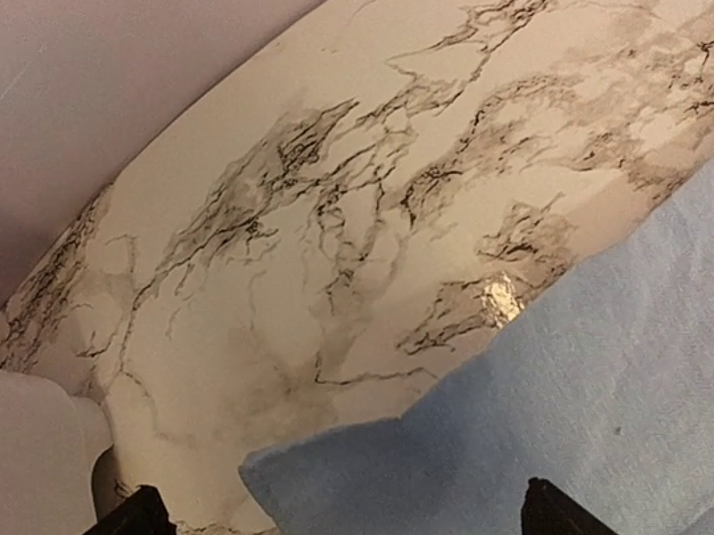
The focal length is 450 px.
- point x=620, y=5 distance from viewpoint: 15 centimetres
- point x=101, y=229 / point x=251, y=482 distance: 17 centimetres
- distance camera to point x=101, y=229: 21 centimetres
- distance from camera to point x=315, y=466: 11 centimetres
- point x=325, y=80 to point x=251, y=482 depth separation: 7 centimetres
- camera-to-point x=534, y=177 distance: 15 centimetres
- distance point x=688, y=345 to point x=620, y=5: 14 centimetres
- point x=688, y=345 camera distance: 12 centimetres
